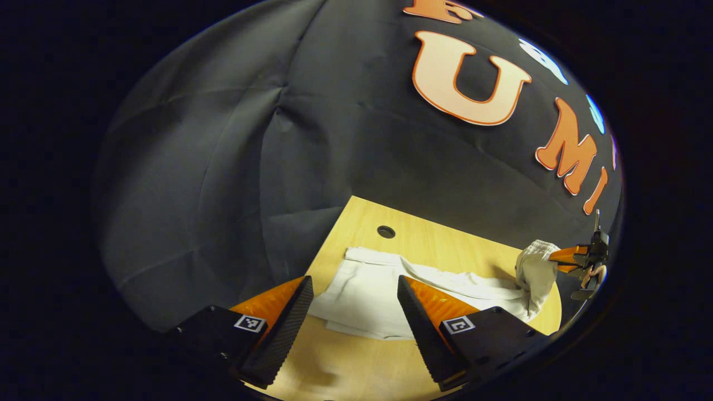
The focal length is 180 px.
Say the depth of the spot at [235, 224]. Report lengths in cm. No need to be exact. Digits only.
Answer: 39
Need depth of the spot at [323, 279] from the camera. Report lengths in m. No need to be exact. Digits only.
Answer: 0.32
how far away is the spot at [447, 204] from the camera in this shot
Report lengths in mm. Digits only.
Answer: 522
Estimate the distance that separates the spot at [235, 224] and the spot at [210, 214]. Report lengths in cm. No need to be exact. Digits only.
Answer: 9
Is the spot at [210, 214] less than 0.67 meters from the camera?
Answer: yes
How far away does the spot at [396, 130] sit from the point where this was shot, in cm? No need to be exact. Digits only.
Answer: 43
